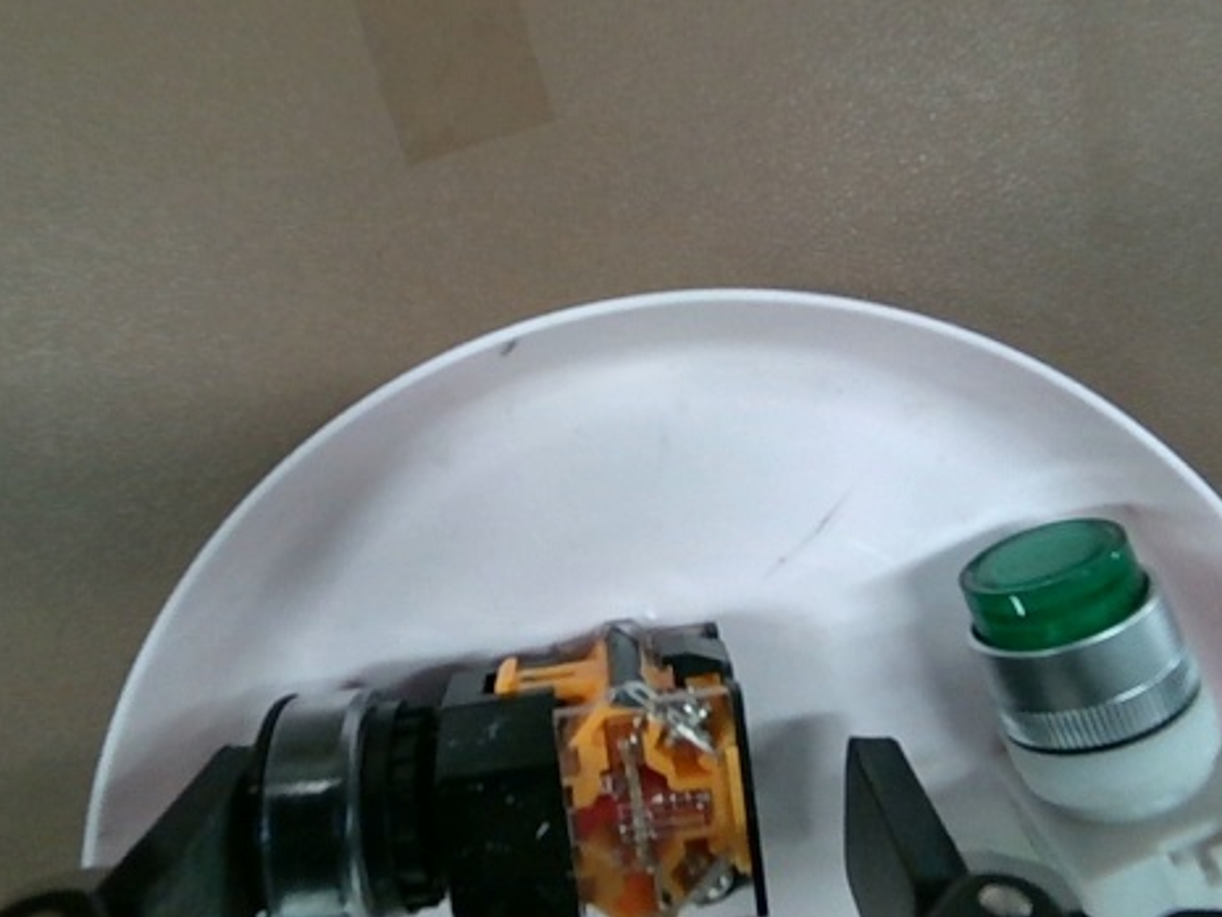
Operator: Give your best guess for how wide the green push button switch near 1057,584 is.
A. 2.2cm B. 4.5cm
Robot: A. 2.2cm
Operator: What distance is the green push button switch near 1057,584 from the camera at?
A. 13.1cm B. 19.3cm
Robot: A. 13.1cm
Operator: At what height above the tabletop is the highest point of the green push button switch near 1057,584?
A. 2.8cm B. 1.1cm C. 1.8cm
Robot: A. 2.8cm
